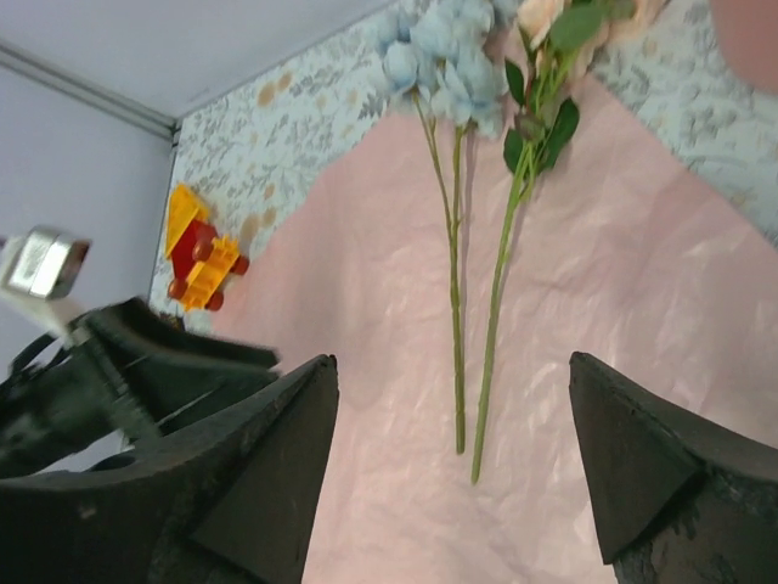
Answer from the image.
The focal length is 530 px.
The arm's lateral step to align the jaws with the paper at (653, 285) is thirteen centimetres to the right.
